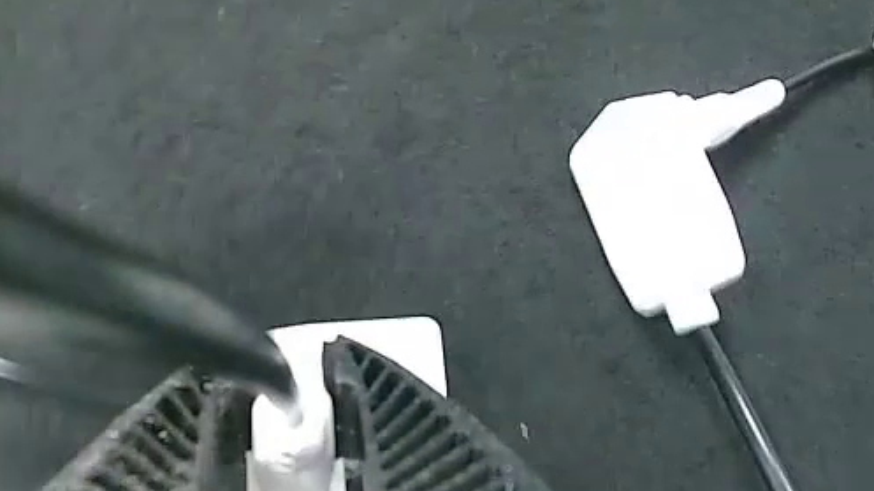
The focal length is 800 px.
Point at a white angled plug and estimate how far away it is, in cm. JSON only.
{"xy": [653, 196], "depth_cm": 19.2}
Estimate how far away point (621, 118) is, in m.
0.198
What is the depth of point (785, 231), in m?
0.213
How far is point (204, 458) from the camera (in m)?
0.099
